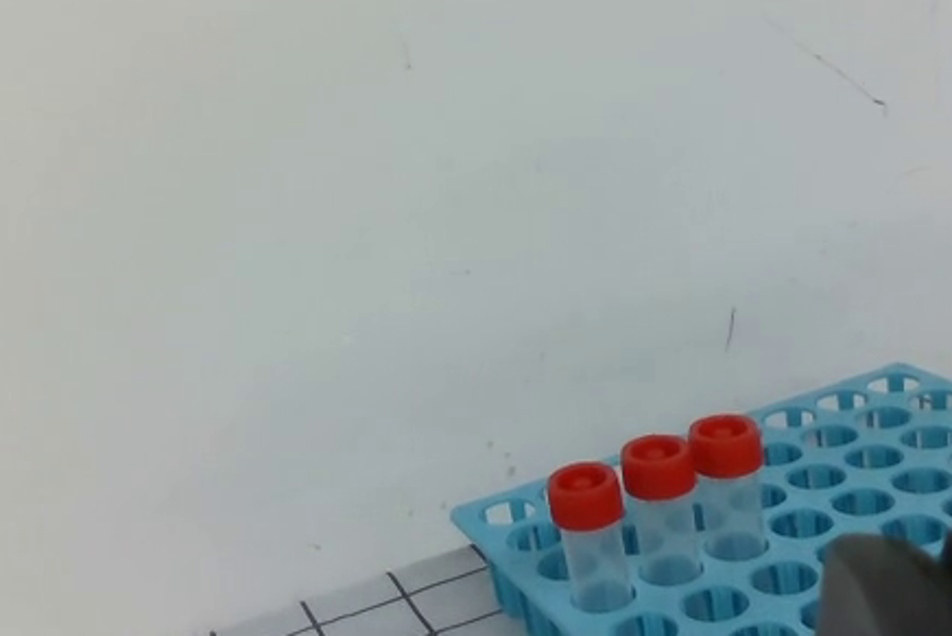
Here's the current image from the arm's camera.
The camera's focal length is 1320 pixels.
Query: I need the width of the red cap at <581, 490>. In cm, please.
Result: 2.7 cm
